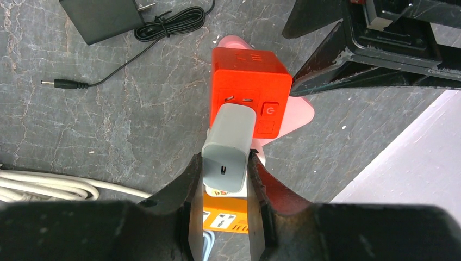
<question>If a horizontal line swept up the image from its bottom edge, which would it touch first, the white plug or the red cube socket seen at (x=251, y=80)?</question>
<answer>the white plug</answer>
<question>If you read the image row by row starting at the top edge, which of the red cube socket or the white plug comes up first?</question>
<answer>the red cube socket</answer>
